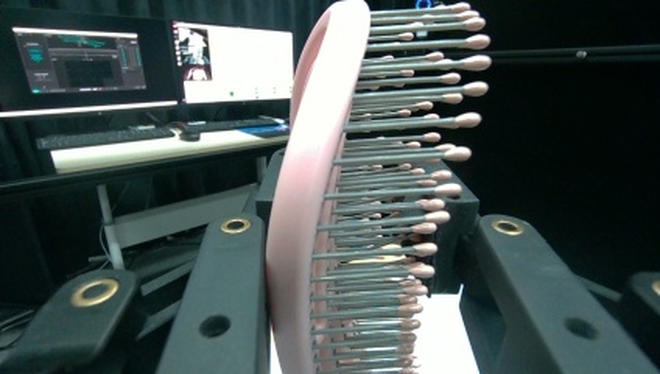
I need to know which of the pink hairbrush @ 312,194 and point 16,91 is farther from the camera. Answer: Point 16,91.
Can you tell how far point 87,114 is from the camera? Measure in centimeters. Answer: 129.6 centimeters.
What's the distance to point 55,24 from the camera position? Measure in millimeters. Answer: 1167 millimeters.
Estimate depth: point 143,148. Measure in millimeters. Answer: 1146 millimeters.
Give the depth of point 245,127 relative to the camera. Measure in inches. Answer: 59.4 inches.
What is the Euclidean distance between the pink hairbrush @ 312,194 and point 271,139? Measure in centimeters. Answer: 124.7 centimeters.
